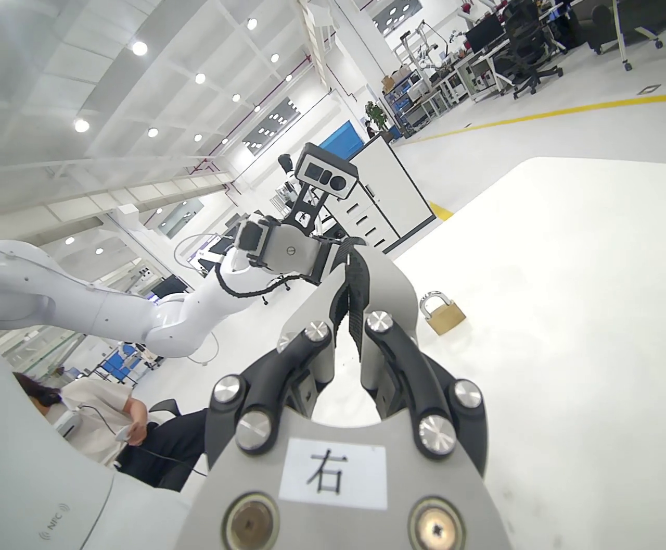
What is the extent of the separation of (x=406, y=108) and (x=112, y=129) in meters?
5.209

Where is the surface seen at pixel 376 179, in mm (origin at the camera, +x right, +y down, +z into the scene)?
(369, -750, 2138)

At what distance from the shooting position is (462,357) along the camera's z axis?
0.282 meters

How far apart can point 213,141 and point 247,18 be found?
292.4 centimetres

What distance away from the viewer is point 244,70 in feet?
14.142

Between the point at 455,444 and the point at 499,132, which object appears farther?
the point at 499,132

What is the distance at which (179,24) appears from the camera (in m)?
2.651

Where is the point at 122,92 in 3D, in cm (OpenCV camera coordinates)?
(-274.0, -226.4, 294.3)

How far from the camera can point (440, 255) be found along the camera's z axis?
18.21 inches

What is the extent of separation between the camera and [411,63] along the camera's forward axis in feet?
15.969

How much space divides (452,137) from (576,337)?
4.586 m

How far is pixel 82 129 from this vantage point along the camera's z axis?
2.929m

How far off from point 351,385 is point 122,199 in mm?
5534

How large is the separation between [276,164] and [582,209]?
6.149 meters

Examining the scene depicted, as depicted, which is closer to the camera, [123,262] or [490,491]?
[490,491]

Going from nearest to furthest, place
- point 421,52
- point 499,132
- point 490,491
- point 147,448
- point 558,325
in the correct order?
point 490,491, point 558,325, point 147,448, point 499,132, point 421,52

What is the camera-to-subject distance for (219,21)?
2.996 m

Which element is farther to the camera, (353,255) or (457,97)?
(457,97)

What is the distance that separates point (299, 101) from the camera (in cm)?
567.4

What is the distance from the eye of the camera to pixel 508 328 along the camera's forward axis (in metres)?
0.267

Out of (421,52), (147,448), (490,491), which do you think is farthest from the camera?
(421,52)

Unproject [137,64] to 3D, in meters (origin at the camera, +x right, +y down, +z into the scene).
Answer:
(-2.413, -2.483, 2.769)

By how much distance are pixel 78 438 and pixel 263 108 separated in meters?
6.463
